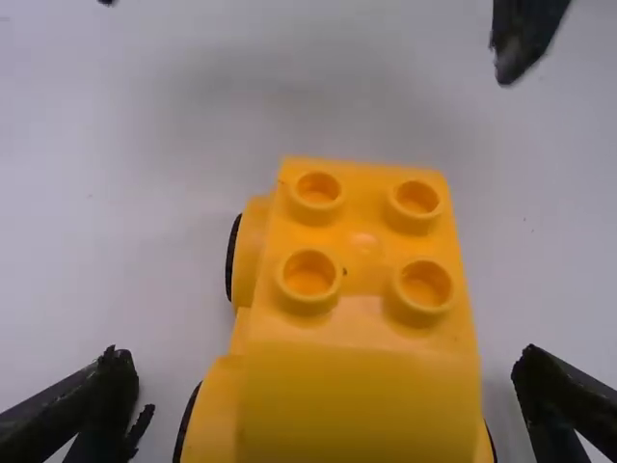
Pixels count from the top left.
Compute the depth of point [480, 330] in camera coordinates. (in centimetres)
About 11.5 cm from the camera.
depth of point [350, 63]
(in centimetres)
Maybe 20.4 cm.
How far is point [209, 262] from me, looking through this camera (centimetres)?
Maybe 12.4 cm.
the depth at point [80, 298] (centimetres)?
I'd estimate 11.4 cm.
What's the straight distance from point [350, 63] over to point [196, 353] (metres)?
Somewhere around 0.169 m.
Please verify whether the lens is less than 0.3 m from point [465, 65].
Yes.
